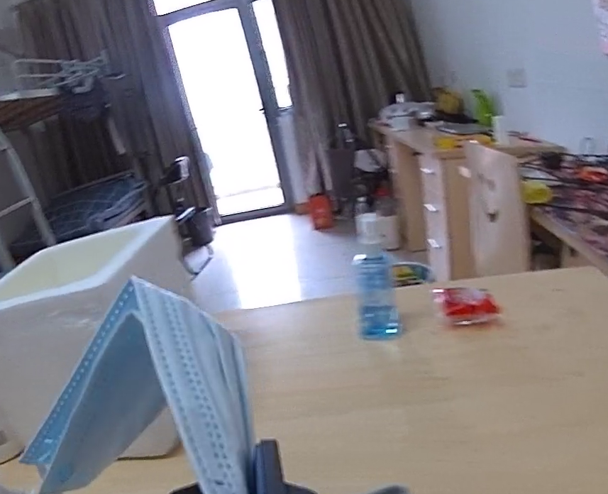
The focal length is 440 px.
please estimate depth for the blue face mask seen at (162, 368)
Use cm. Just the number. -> 10
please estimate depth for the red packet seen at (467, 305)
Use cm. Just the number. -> 43
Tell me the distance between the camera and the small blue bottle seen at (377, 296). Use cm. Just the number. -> 43
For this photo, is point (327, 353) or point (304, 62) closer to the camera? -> point (327, 353)
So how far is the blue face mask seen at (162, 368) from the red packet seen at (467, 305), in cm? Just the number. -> 39
